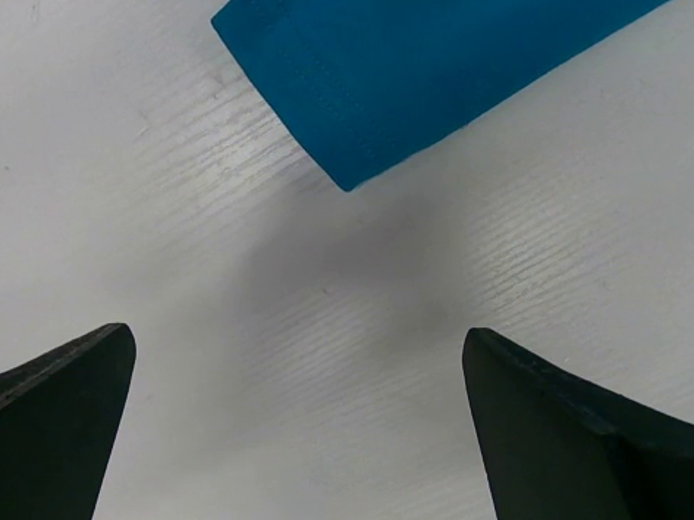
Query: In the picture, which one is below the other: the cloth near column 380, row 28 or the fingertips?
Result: In the picture, the fingertips are below the cloth near column 380, row 28.
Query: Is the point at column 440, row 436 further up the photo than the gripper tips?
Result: No.
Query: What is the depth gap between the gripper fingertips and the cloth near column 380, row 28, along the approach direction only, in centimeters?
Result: It's 9.0 centimeters.
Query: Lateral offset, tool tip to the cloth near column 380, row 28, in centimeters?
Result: That's 2.5 centimeters right.
